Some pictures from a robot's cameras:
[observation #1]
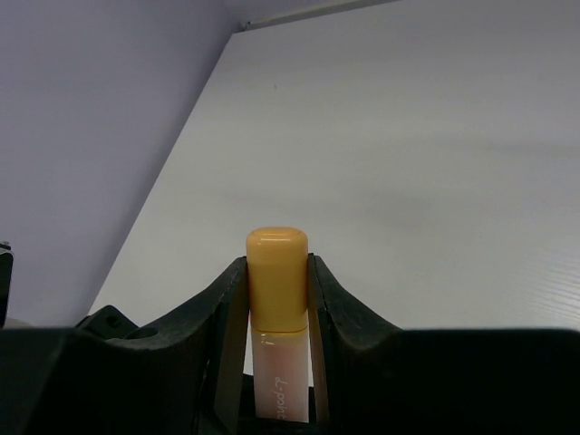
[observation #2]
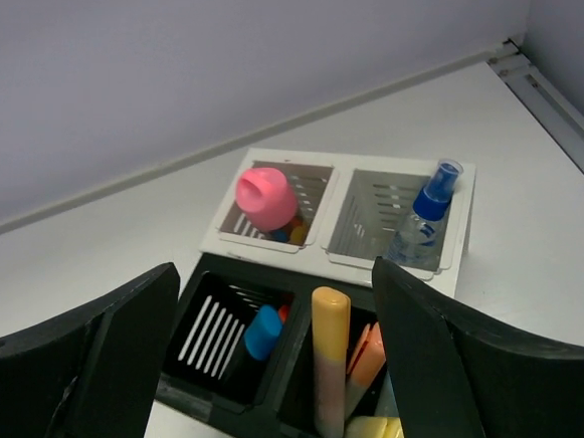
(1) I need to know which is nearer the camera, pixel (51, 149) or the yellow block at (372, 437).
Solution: The yellow block at (372, 437).
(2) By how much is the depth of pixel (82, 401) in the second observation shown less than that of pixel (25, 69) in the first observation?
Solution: 37.4 cm.
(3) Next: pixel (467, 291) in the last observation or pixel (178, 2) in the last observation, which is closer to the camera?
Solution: Pixel (467, 291) in the last observation.
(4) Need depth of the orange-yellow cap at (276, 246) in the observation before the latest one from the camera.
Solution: 13.4 cm.
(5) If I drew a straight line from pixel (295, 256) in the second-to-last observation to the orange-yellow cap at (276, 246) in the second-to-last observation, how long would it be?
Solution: 0.8 cm.
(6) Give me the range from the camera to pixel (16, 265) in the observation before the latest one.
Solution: 49.0 cm.
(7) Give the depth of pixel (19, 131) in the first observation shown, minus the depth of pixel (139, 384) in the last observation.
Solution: 35.2 cm.
